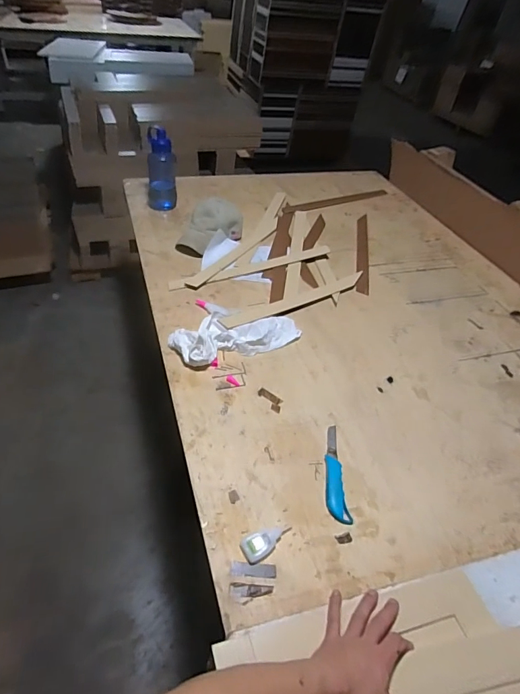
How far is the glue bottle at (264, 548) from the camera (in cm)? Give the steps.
Edge pixels: (243, 554), (290, 529)
Real size parallel to the image plane ~ 9.4 cm
Apparent size = sqrt((290 - 243)**2 + (554 - 529)**2) = 53 px
Focal length ~ 400 px
Depth = focal length * real size / apparent size = 400 * 9.4 / 53 = 70.9 cm
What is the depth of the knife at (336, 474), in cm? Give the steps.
Edge pixels: (328, 426), (347, 525)
Real size parallel to the image plane ~ 20.2 cm
Apparent size = sqrt((347 - 328)**2 + (525 - 426)**2) = 101 px
Depth = focal length * real size / apparent size = 400 * 20.2 / 101 = 80.0 cm
